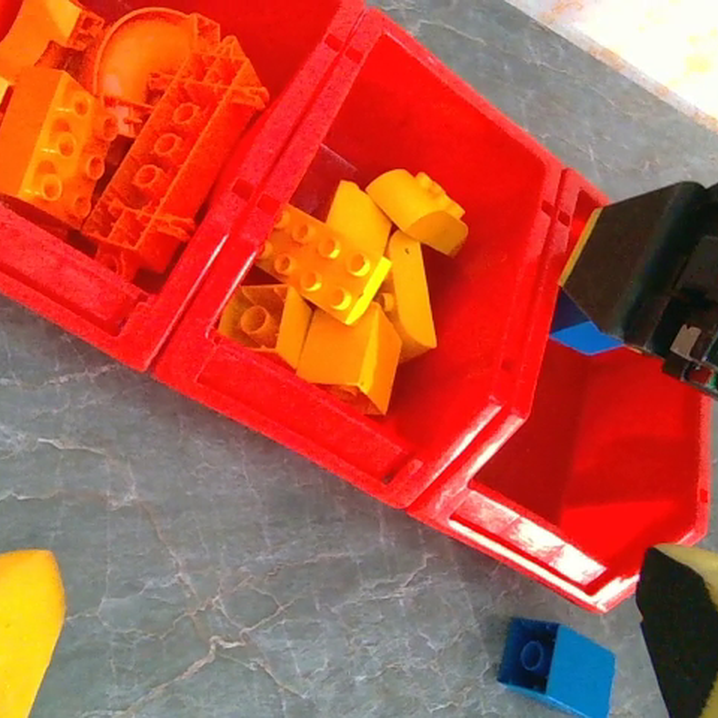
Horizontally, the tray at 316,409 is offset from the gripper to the left.
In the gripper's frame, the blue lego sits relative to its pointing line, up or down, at 6.5 inches down.
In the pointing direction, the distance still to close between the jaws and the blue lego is 4.2 inches.
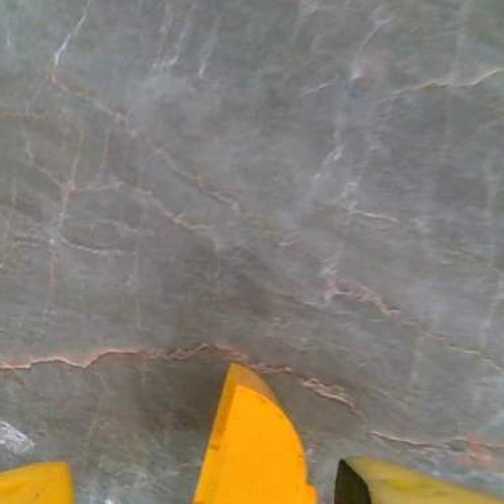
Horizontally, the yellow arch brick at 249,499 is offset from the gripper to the right.
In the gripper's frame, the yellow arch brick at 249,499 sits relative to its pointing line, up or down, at 0.6 inches down.
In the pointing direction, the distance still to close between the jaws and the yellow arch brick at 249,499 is 0.5 inches.
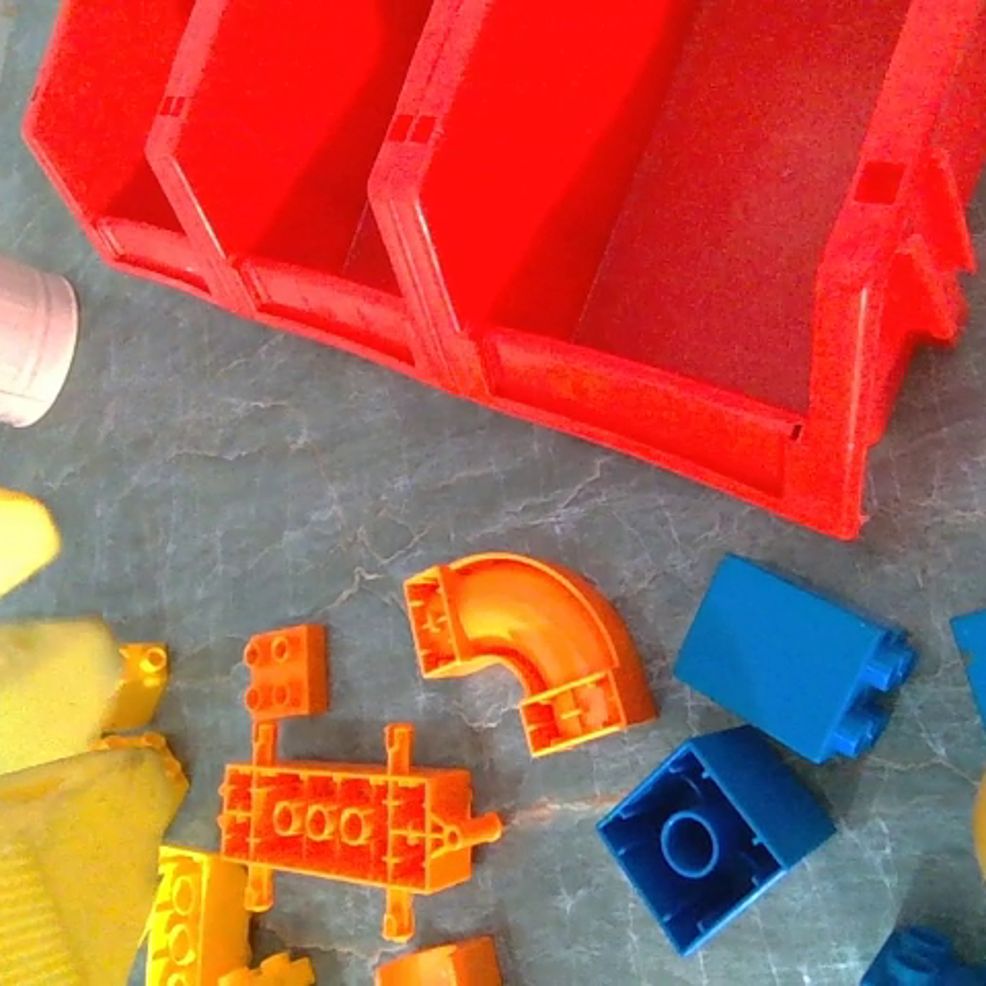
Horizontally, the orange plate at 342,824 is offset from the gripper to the left.
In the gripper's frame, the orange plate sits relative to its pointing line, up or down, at 5.2 inches down.
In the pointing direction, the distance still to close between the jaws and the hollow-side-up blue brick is 2.0 inches.
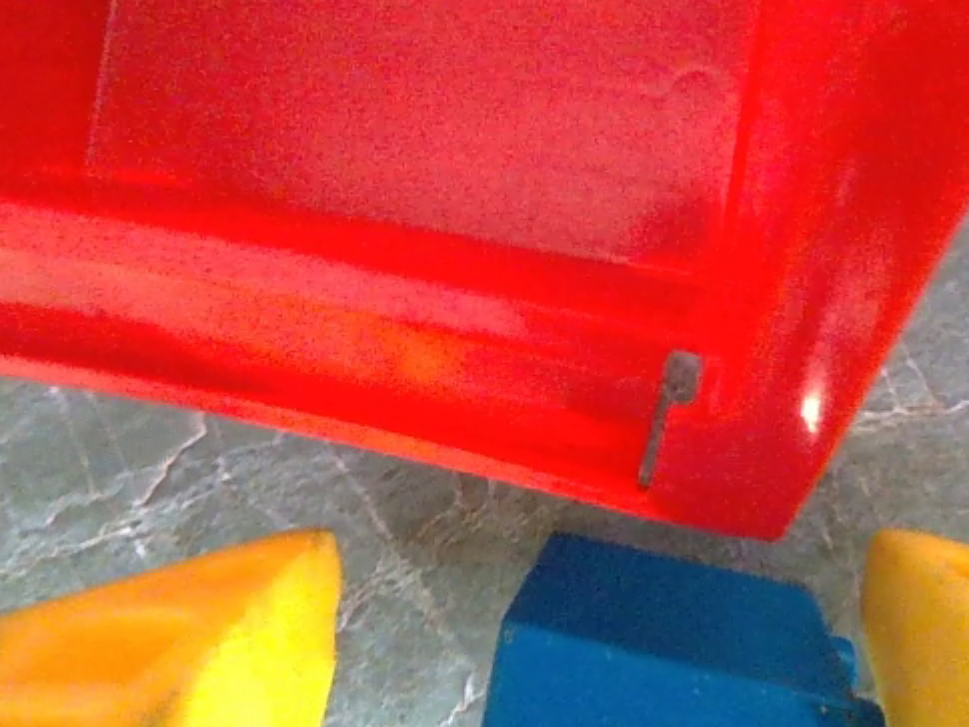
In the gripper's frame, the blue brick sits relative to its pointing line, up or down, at 0.1 inches down.
